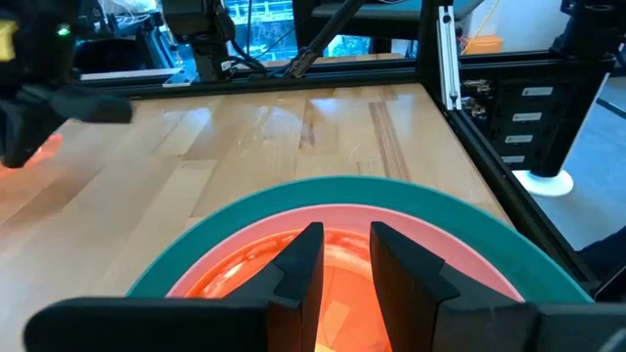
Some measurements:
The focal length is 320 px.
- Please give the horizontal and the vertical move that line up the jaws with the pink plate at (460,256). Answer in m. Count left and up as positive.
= [-0.077, -0.054]
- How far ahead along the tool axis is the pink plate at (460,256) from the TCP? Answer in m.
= 0.067
